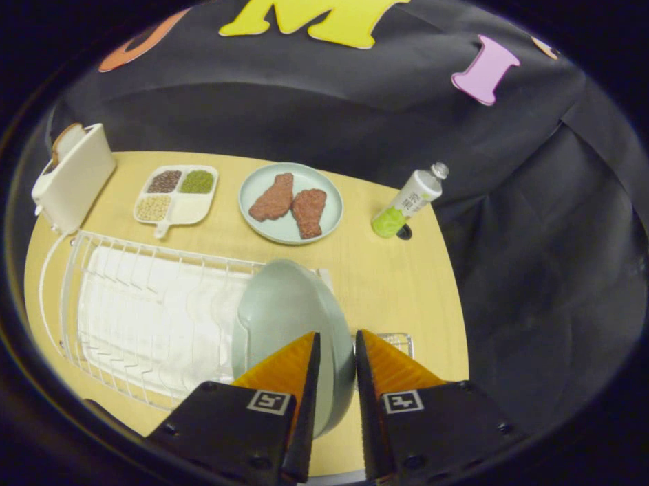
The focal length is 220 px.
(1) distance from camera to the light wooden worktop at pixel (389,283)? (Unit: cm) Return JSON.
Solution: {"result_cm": 43.5}
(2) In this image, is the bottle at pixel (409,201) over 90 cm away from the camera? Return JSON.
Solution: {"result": false}
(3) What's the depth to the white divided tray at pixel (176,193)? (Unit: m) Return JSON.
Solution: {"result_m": 0.378}
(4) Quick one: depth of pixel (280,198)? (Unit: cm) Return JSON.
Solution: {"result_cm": 43.5}
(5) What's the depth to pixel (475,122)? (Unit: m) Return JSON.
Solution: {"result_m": 0.437}
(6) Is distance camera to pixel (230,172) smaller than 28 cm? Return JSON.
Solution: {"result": false}
